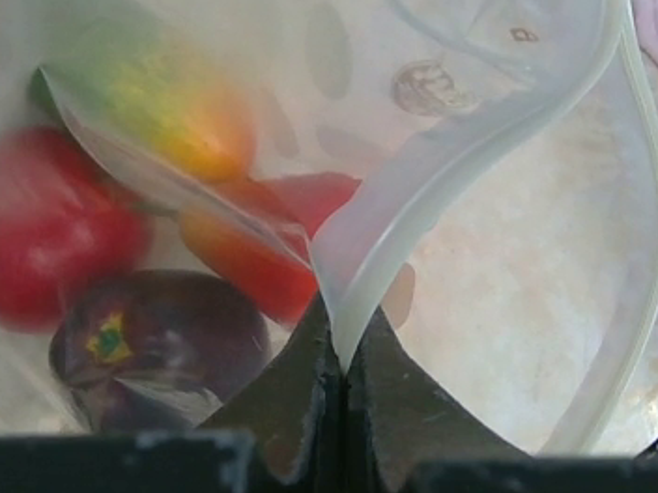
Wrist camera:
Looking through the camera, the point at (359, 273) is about 129 mm away.
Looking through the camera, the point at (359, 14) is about 382 mm away.
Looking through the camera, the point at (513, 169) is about 432 mm away.
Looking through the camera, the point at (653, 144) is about 473 mm away.
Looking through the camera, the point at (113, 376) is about 234 mm away.
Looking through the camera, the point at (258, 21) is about 361 mm away.
